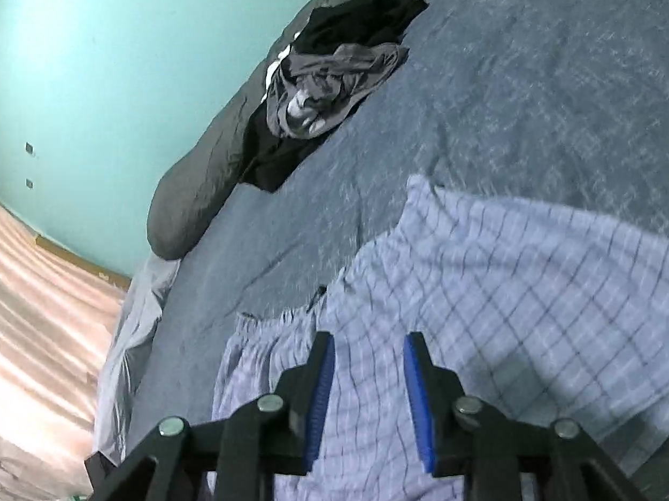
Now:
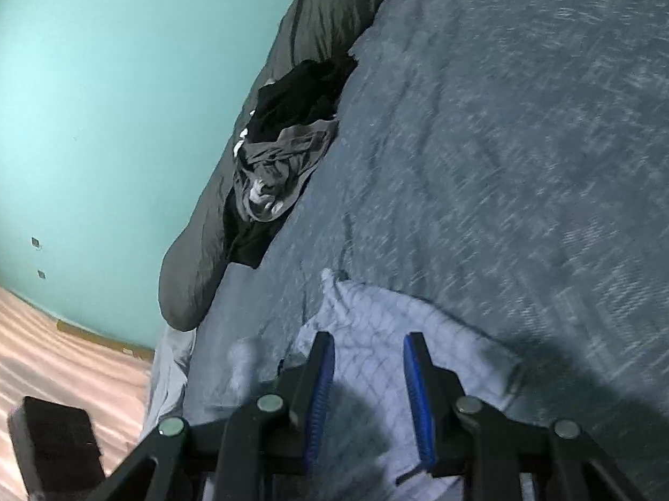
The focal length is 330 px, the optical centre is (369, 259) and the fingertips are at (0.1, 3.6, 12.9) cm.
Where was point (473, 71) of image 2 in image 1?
[610, 16]
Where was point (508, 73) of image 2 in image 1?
[657, 26]
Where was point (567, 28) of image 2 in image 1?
out of view
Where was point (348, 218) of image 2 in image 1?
[443, 128]
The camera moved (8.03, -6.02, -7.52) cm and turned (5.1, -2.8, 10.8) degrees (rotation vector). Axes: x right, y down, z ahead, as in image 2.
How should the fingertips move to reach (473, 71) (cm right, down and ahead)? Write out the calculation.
In image 1: (610, 16)
Lens distortion: too large to triangulate
Depth: about 25.0 cm
Right of the camera: about 9.3 cm
Down from the camera: about -16.9 cm
Offset = (right, down, depth) - fingertips = (9.3, -16.9, 25.0) - (0.1, 3.6, 12.9) = (9.2, -20.5, 12.1) cm
Between the fingers? no
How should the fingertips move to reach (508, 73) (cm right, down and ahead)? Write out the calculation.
In image 1: (657, 26)
Lens distortion: too large to triangulate
Depth: about 20.7 cm
Right of the camera: about 10.7 cm
Down from the camera: about -14.3 cm
Offset = (right, down, depth) - fingertips = (10.7, -14.3, 20.7) - (0.1, 3.6, 12.9) = (10.6, -17.9, 7.8) cm
Between the fingers? no
